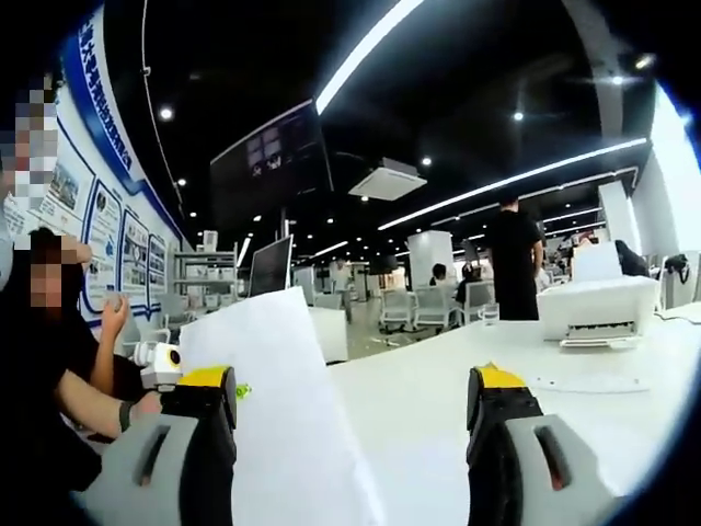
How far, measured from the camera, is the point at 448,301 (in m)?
2.813

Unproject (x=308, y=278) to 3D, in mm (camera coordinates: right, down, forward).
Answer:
(-736, 216, 3928)

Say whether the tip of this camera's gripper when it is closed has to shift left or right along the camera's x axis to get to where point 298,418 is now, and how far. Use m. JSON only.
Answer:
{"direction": "left", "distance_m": 0.064}

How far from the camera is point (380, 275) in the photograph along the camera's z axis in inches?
201.06

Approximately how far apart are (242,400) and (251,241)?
17.094ft

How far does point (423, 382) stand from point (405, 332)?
11.418 feet

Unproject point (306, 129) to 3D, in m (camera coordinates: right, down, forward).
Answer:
(-0.146, -0.443, 0.646)

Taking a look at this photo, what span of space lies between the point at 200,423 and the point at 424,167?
374.9 centimetres

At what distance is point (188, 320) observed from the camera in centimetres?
318.5

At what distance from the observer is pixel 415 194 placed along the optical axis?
13.647 feet

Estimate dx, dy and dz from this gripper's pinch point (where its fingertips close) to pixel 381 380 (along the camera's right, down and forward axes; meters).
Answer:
(0.056, 0.197, 0.335)

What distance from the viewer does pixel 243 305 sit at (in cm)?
27.1

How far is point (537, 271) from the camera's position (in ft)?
3.832

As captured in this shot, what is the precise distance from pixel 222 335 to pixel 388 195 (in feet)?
12.234

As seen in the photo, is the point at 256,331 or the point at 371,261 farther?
the point at 371,261

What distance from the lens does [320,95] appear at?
60.26 inches

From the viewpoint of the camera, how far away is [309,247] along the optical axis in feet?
17.596

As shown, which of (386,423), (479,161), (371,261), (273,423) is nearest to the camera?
(273,423)

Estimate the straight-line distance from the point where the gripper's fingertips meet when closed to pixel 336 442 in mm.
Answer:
120

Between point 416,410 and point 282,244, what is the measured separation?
2.003ft

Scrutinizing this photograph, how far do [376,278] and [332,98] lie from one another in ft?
13.110

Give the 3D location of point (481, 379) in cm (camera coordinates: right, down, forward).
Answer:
(6.2, 5.4, 8.8)

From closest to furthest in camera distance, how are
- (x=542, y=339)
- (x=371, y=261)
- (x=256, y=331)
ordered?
(x=256, y=331)
(x=542, y=339)
(x=371, y=261)

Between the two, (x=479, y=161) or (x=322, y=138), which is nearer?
(x=322, y=138)

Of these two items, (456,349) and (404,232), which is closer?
(456,349)

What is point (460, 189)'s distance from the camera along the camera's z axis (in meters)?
3.820

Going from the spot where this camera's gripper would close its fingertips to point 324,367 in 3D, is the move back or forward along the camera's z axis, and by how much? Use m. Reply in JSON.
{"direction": "forward", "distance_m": 0.099}
